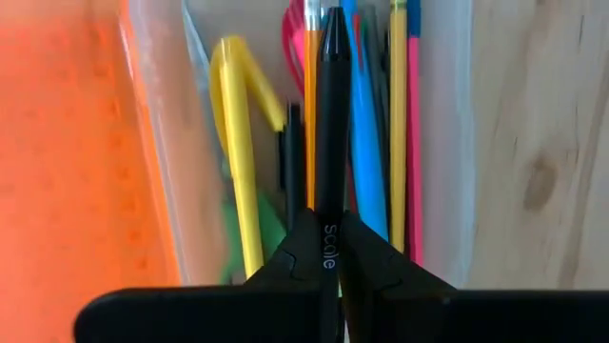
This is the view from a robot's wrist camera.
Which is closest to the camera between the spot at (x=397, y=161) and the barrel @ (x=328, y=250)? barrel @ (x=328, y=250)
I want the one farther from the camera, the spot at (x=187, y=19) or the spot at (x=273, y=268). spot at (x=187, y=19)
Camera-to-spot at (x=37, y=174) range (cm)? 15.0
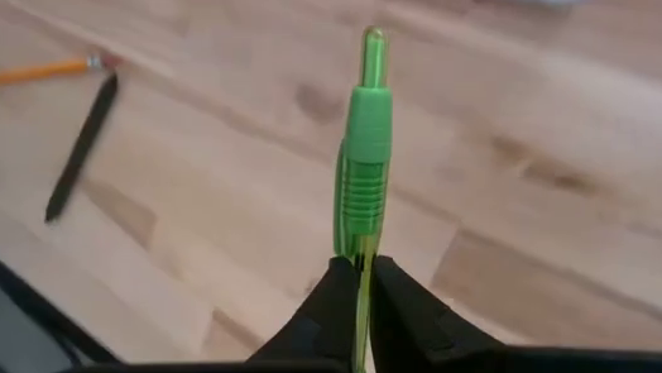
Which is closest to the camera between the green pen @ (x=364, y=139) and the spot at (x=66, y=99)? green pen @ (x=364, y=139)
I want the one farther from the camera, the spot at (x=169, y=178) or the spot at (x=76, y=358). spot at (x=76, y=358)
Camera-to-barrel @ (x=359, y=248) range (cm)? 10.0
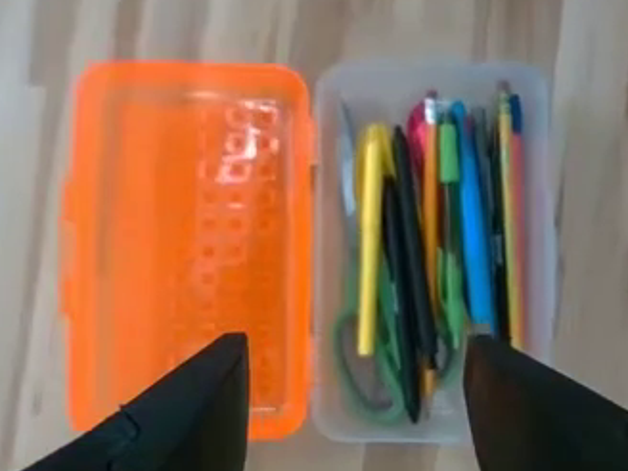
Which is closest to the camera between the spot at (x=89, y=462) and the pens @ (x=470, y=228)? spot at (x=89, y=462)
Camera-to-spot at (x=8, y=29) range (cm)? 41.4
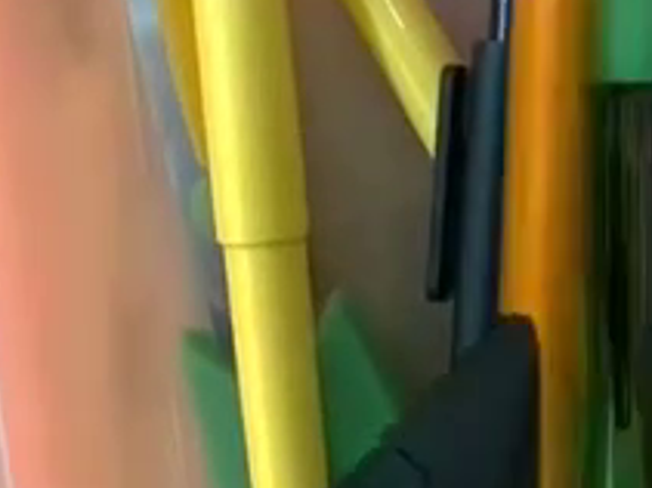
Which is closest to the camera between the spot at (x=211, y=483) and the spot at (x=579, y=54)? spot at (x=579, y=54)
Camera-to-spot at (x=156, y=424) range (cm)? 14.5
